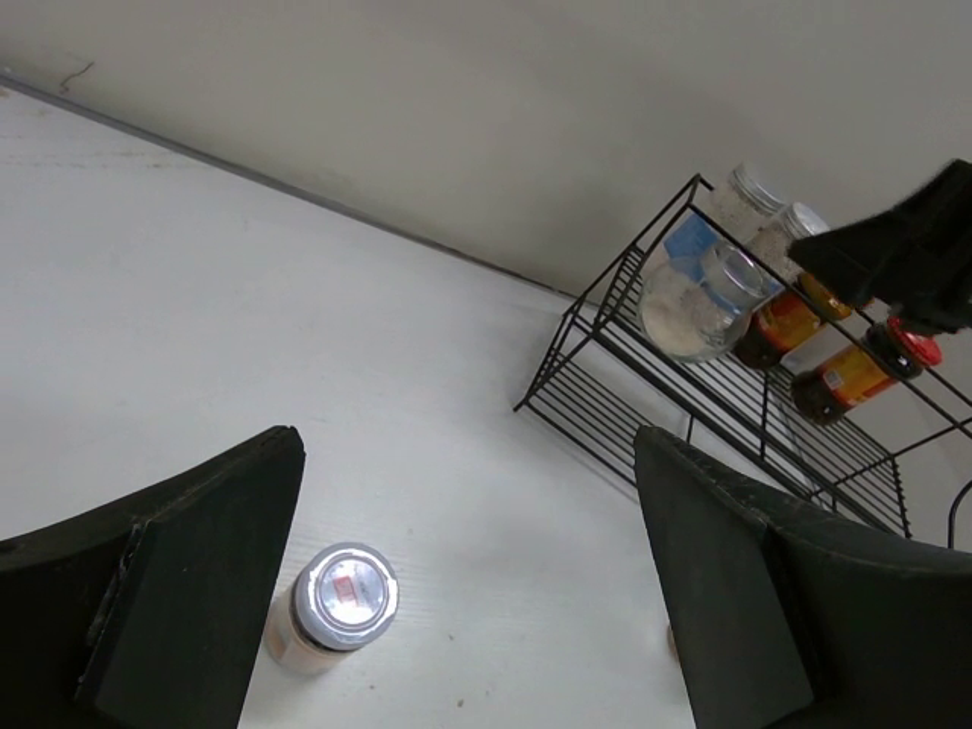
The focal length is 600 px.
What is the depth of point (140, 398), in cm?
44.1
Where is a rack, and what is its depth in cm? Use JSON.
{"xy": [836, 462], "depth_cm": 91.4}
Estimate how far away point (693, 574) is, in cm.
11.1
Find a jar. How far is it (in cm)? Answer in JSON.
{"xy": [339, 603], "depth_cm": 34.1}
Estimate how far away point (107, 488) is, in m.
0.397
